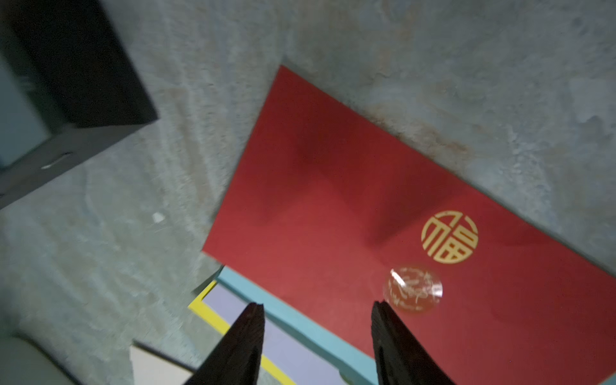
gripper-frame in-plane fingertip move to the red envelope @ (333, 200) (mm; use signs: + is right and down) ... (10, -27)
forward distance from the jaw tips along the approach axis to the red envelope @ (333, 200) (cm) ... 4.7
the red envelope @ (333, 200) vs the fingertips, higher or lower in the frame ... higher
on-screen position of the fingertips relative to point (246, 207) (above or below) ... below
